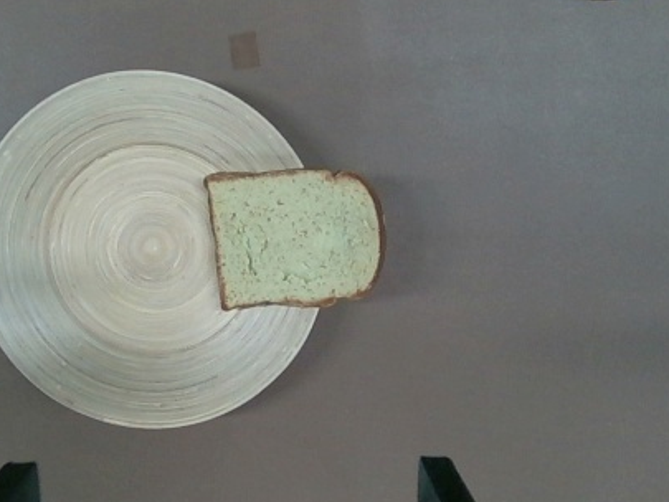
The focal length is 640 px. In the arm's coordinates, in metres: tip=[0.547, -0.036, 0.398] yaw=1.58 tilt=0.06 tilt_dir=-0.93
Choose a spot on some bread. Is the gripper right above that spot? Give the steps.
Bread: pixel (298, 235)
Going straight down, the gripper lands at: (283, 250)
Gap right in the picture ≈ 0.012 m
Gap up in the picture ≈ 0.013 m
Picture right, in the arm's axes = (cos(yaw), sin(yaw)) = (cos(1.58), sin(1.58)) = (-0.009, 1.000)
Picture up, in the arm's axes = (-sin(yaw), cos(yaw)) = (-1.000, -0.009)
Move = gap right × picture right + gap up × picture up = 0.012 × (-0.009, 1.000) + 0.013 × (-1.000, -0.009) = (-0.013, 0.012) m
Goal = tip + move = (0.547, -0.036) + (-0.013, 0.012) = (0.534, -0.024) m
Length of the move = √((-0.013)² + 0.012²) = 0.018 m
Lined up (within 0.02 m)? 0.018 < 0.02, so yes
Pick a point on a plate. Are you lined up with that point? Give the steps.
Plate: pixel (93, 255)
Going straight down, the gripper lands at: (283, 250)
Gap right in the picture ≈ -0.170 m
Gap up in the picture ≈ -0.007 m
Picture right, in the arm's axes = (cos(yaw), sin(yaw)) = (cos(1.58), sin(1.58)) = (-0.009, 1.000)
Picture up, in the arm's axes = (-sin(yaw), cos(yaw)) = (-1.000, -0.009)
Move = gap right × picture right + gap up × picture up = -0.170 × (-0.009, 1.000) + (-0.007) × (-1.000, -0.009) = (0.009, -0.170) m
Goal = tip + move = (0.547, -0.036) + (0.009, -0.170) = (0.556, -0.206) m
Length of the move = √(0.009² + (-0.170)²) = 0.170 m
Lined up (within 0.02 m)? 0.170 ≥ 0.02, so no
